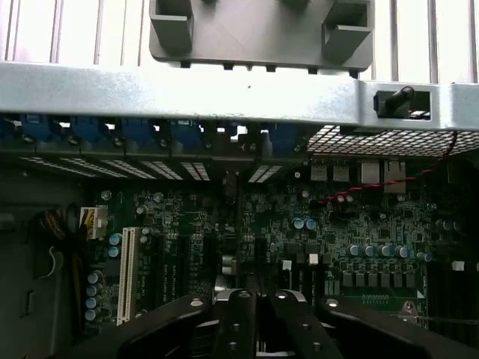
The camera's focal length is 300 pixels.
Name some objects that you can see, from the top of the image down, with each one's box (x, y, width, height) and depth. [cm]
gray plastic bracket: [150, 0, 44, 55], 23.0 cm
gray plastic bracket: [323, 0, 49, 64], 25.6 cm
black toggle switch: [374, 86, 41, 32], 9.6 cm
blue plastic clip: [20, 114, 41, 28], 11.9 cm
blue plastic clip: [70, 116, 39, 28], 12.1 cm
blue plastic clip: [121, 118, 35, 28], 12.0 cm
blue plastic clip: [170, 120, 31, 29], 12.4 cm
blue plastic clip: [269, 123, 28, 32], 12.4 cm
red black twisted wire: [317, 132, 141, 72], 21.6 cm
green circuit board: [85, 177, 377, 158], 23.5 cm
black cable bundle: [29, 209, 58, 128], 16.6 cm

